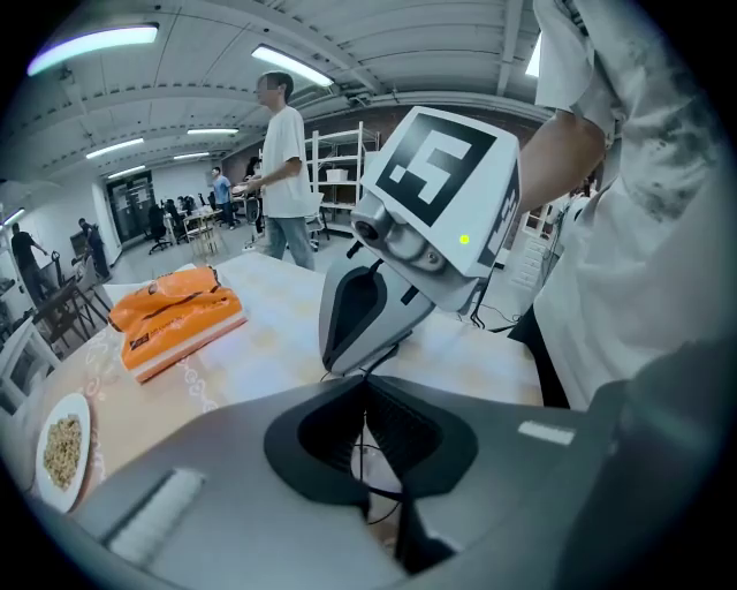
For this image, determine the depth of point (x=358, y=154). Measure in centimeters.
~243.7 centimeters
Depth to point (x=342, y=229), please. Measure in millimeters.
~3314 millimeters
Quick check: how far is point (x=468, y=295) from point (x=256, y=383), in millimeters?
~194 millimeters
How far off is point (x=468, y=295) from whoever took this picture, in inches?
~4.1 inches
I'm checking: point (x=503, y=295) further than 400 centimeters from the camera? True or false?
False
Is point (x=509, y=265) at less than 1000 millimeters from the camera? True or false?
False
